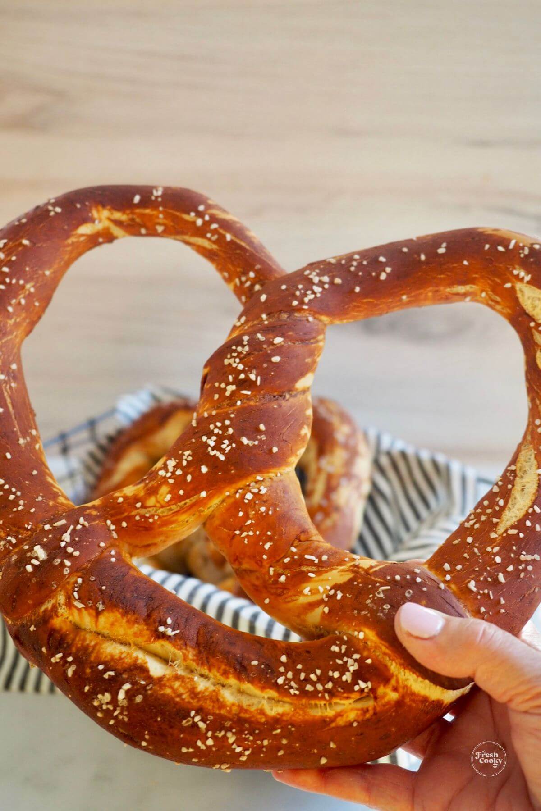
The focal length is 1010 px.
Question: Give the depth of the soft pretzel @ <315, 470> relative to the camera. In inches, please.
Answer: 23.3

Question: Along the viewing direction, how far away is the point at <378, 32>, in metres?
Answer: 0.576

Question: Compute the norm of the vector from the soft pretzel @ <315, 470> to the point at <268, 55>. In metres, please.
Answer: 0.244

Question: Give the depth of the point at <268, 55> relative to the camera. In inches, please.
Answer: 23.0

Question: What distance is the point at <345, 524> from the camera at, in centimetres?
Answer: 56.6

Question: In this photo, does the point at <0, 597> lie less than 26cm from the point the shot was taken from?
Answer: no

